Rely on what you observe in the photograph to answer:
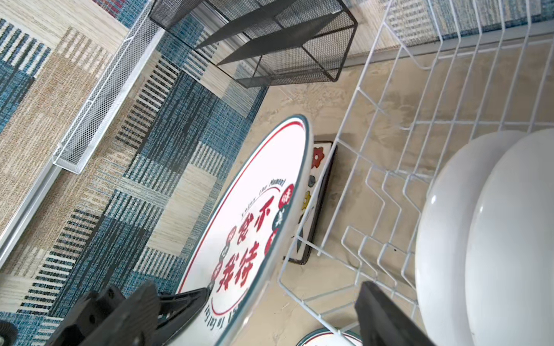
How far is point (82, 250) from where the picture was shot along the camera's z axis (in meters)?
0.637

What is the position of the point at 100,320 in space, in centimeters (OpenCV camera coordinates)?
(-14.1, 10.9, 20.4)

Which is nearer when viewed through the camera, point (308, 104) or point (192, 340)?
point (192, 340)

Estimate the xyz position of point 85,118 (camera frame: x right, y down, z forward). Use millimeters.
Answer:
(-433, -115, 544)

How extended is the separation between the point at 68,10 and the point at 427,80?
0.755 m

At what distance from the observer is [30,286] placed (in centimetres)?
58.4

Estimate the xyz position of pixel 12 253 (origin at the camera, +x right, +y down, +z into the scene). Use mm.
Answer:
(-595, 169, 550)

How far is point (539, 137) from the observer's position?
196mm

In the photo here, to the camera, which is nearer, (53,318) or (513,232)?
(513,232)

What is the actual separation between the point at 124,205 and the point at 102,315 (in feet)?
1.788

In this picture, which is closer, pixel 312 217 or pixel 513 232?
pixel 513 232

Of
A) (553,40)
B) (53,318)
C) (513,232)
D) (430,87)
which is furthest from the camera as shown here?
(53,318)

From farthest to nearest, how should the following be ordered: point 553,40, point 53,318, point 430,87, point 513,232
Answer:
1. point 53,318
2. point 430,87
3. point 553,40
4. point 513,232

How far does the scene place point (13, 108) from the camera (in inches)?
19.76

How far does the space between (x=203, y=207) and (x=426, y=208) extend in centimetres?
71.7

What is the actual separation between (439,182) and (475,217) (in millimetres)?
33

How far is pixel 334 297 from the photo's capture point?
419 millimetres

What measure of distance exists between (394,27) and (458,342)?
0.491 meters

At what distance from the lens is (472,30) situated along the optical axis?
436 mm

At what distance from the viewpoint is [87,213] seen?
2.064 feet

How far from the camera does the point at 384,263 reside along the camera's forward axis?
388mm

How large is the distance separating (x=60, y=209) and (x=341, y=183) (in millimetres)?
648

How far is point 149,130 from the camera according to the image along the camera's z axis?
0.681 m
